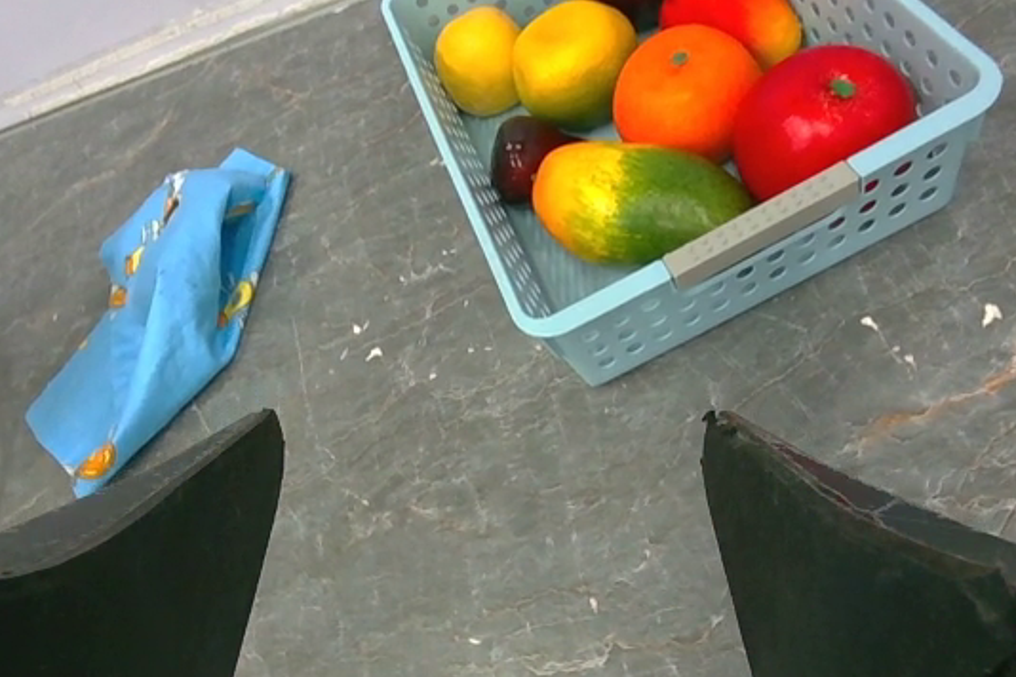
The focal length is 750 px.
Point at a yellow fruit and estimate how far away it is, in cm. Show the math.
Pixel: (571, 50)
Endpoints: (548, 121), (591, 1)
Apparent size = √((591 - 548)² + (121 - 1)²) = 127 px
Real size ≈ 7.1 cm
Distance from the camera = focal length × real size / apparent size = 750 × 7.1 / 127 = 41.9 cm
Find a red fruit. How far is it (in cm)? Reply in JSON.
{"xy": [830, 101], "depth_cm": 31.1}
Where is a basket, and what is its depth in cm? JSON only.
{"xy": [605, 320], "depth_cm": 31.0}
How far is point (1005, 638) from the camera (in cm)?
6.1
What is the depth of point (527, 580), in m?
0.35
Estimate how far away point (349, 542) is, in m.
0.40
